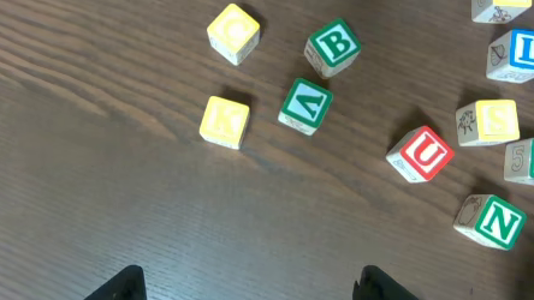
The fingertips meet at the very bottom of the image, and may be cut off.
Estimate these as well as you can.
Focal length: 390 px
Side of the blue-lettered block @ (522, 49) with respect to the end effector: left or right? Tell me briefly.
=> Easy: right.
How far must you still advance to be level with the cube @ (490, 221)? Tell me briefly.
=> About 15.4 cm.
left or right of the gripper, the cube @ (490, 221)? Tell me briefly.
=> Right for the cube @ (490, 221).
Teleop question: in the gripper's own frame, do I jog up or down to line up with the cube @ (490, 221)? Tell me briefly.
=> Move down.
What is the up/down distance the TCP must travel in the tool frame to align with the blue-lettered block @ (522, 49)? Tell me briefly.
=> Should be 1.3 cm up.
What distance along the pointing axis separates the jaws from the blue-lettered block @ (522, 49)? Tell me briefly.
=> Approx. 22.2 cm.
